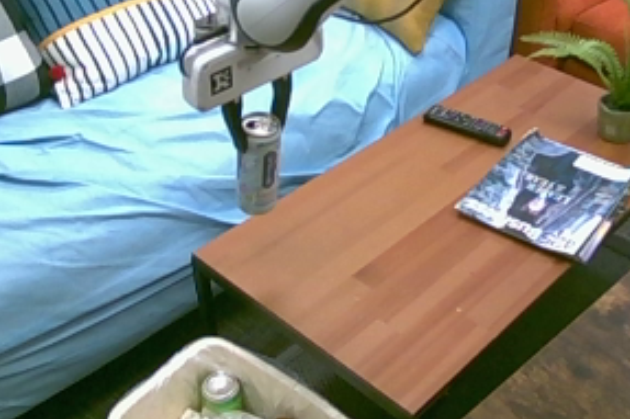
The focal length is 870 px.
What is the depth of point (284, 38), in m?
0.890
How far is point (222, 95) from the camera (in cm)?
105.7
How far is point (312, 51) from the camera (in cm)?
113.2
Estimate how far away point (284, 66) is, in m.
1.109
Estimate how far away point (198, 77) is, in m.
1.017
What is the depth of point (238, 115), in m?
1.103
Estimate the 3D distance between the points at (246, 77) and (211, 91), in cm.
5.2
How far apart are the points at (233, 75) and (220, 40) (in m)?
0.047
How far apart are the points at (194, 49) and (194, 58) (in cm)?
1.1
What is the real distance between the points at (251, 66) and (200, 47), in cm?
7.5
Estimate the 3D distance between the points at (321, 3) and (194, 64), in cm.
22.2
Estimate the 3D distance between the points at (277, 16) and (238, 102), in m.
0.239
